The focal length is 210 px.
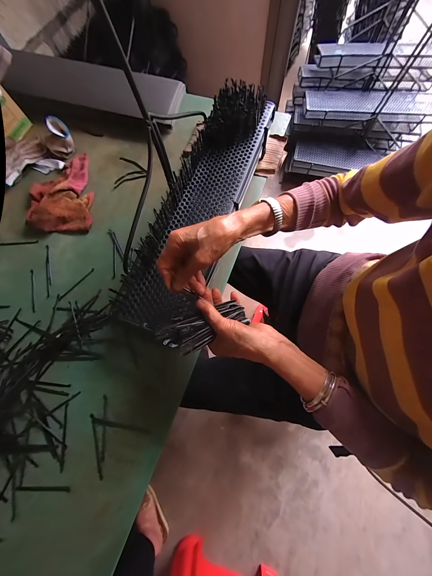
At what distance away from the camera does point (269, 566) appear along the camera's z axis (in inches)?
30.52

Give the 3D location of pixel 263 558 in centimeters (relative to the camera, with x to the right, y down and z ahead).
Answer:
(17.2, 98.6, 78.0)

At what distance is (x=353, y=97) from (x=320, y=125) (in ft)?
0.578

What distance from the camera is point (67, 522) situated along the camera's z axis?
1.197 feet

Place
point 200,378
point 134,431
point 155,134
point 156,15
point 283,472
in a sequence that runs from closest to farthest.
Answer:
point 155,134
point 134,431
point 200,378
point 283,472
point 156,15

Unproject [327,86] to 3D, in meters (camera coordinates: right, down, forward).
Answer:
(0.573, -1.036, 1.102)

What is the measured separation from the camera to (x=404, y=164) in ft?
0.775

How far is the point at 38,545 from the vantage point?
0.355 m

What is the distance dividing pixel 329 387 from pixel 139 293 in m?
0.339

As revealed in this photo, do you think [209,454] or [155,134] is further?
[209,454]

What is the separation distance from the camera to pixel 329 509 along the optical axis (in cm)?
81.9

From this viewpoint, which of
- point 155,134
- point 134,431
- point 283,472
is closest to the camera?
point 155,134

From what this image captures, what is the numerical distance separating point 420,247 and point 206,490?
1.059 metres

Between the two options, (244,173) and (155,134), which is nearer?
(155,134)

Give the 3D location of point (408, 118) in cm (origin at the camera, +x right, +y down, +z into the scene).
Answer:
(90.9, -80.2, 101.0)

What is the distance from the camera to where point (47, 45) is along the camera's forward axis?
93.0 cm

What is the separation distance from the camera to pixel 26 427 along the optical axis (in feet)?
1.344

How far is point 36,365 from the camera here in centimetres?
44.7

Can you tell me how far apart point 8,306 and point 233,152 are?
2.063 feet

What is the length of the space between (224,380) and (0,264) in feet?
2.019

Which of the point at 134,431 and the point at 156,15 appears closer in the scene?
the point at 134,431

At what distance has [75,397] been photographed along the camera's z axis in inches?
16.74

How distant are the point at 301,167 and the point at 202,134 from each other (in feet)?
3.006
